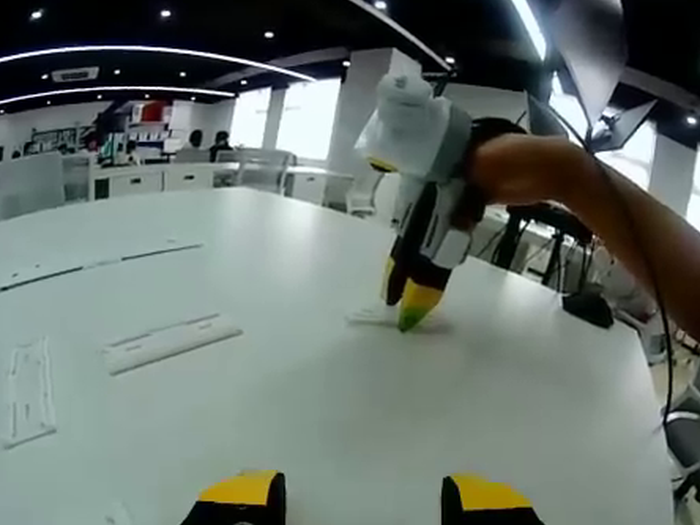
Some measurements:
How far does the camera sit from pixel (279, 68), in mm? Roughly 5257 mm.
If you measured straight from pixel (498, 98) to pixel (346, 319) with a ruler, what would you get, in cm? 525.9 cm
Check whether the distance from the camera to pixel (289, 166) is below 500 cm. yes
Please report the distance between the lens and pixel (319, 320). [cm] It's 27.9 cm away.
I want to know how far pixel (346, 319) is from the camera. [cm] The camera is 28.9 cm from pixel (346, 319).
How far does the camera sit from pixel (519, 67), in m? That's 3.493 m.
